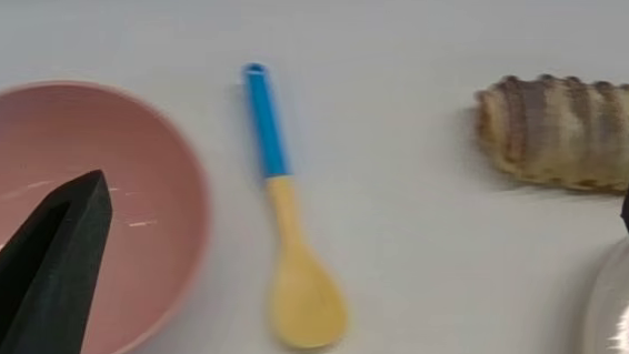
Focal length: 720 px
<question>How far does the camera sit from the surface at (482, 14)? Measure in centimetres. Tell me briefly.</question>
<answer>It's 52.5 cm away.</answer>
<question>How far is the surface at (278, 163) from where the picture was taken? Measure in centimetres. Tell me briefly.</question>
<answer>Roughly 43.3 cm.</answer>
<question>Depth of the surface at (133, 221) from the viewer? Measure in centimetres. Tell me briefly.</question>
<answer>Estimated at 40.5 cm.</answer>
<question>Any idea how far the surface at (568, 181) is from the surface at (278, 163)? Measure in centimetres. Tell me briefly.</question>
<answer>Approximately 18.0 cm.</answer>
<question>Estimate the distance from the camera to the surface at (568, 181). Measure in centimetres. Tell me briefly.</question>
<answer>Approximately 44.4 cm.</answer>
<question>depth of the surface at (340, 127)
Measure in centimetres. Tell me briefly.</question>
<answer>Depth: 46.5 cm.</answer>
